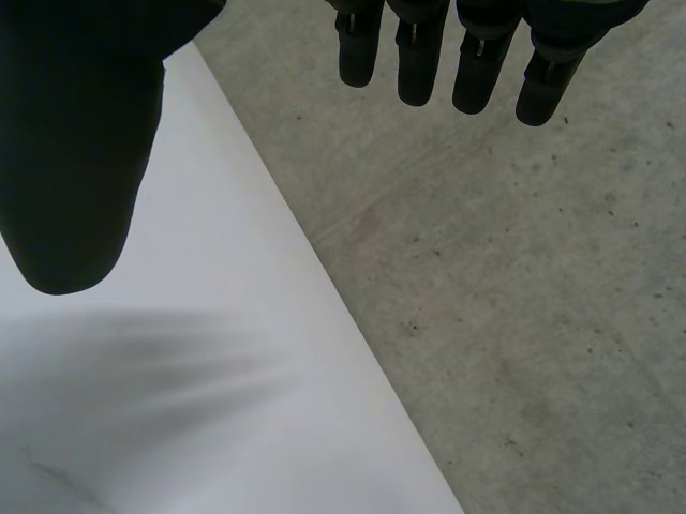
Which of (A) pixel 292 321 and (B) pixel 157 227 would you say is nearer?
(B) pixel 157 227

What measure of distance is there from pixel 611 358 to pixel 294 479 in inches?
18.06

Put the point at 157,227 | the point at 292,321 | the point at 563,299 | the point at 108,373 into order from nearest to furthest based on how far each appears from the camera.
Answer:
the point at 108,373
the point at 157,227
the point at 292,321
the point at 563,299

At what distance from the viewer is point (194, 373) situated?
0.28m

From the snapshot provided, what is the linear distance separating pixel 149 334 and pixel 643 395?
58.3 centimetres

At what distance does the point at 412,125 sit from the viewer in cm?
68.5

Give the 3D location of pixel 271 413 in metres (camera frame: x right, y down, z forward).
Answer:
(-0.053, 0.125, 0.327)

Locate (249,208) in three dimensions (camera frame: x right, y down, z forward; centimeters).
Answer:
(-12.0, -6.1, 56.5)

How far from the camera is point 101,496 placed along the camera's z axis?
183 millimetres

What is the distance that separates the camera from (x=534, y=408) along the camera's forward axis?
56.9cm

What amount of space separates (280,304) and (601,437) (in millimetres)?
448

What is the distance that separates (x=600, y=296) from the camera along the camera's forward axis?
1.837ft

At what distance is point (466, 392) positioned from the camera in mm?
603

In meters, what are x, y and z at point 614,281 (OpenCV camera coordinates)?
(0.366, 0.037, 0.556)

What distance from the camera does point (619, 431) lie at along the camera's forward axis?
1.747ft

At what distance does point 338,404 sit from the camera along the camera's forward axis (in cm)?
44.1

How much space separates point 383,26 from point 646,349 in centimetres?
63.5

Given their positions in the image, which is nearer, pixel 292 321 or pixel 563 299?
pixel 292 321

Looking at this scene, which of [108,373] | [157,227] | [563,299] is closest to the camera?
[108,373]

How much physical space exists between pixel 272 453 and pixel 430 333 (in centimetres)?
38.0

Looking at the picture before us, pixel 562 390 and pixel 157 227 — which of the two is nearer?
pixel 157 227

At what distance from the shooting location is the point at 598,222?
0.57 m

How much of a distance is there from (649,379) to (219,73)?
34.57 inches
